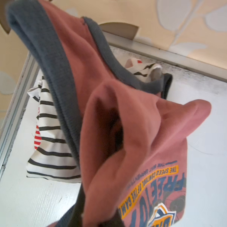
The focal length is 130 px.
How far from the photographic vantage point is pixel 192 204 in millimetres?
284

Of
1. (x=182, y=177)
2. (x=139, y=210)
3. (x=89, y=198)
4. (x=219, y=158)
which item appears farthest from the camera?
(x=219, y=158)

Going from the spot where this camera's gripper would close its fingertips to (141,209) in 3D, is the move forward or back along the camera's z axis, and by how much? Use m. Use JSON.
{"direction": "forward", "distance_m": 0.049}

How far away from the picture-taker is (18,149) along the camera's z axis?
268 mm

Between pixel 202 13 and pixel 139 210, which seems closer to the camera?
pixel 139 210

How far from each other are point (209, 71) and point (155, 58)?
11.8cm

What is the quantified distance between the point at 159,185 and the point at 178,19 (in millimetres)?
251

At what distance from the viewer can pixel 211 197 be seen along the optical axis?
0.29 metres

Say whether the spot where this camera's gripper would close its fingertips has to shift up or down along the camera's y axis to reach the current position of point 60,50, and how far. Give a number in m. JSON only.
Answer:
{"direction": "up", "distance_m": 0.093}

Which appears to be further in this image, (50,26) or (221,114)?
(221,114)

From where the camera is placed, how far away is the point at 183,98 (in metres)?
0.29

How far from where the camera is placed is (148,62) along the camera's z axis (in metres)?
0.29

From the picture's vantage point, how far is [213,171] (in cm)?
29.0

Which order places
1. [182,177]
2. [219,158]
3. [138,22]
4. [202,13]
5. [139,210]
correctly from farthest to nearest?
[219,158]
[138,22]
[202,13]
[182,177]
[139,210]

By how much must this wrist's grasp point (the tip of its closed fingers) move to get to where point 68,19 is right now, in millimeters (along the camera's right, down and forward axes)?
(-25, -128, 13)

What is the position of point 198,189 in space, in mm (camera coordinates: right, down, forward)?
(171, 144, 287)

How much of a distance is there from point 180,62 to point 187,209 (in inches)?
11.45

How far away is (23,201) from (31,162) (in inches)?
7.57

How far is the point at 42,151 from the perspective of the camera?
15.9 centimetres

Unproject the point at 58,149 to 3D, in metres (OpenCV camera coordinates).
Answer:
(-0.076, 0.045, 0.163)

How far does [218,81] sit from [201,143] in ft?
0.42

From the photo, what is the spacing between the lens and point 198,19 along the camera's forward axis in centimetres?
22.7

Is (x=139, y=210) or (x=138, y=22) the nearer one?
(x=139, y=210)

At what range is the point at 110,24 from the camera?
0.934 ft

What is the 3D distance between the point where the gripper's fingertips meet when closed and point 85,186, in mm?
18

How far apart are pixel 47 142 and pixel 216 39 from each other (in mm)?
328

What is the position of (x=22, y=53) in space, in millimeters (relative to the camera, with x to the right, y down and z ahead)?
(-231, -141, 290)
